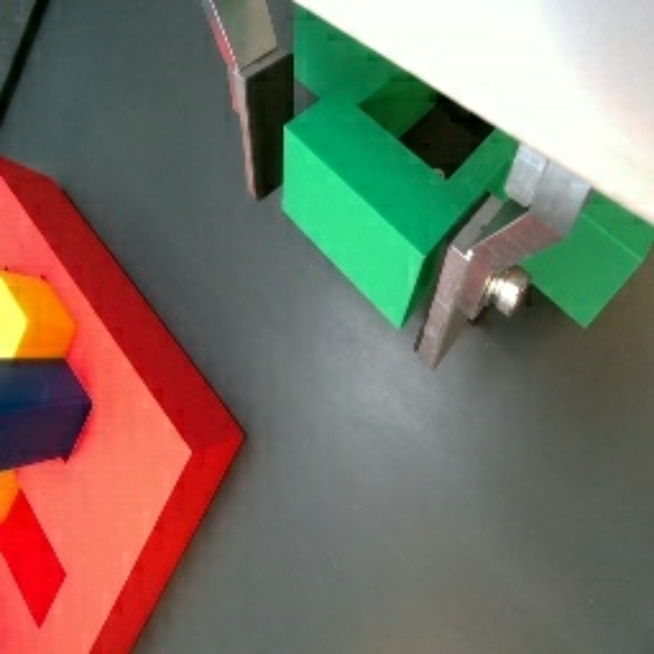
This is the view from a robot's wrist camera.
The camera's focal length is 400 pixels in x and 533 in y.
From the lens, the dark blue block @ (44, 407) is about 20.0 cm away.
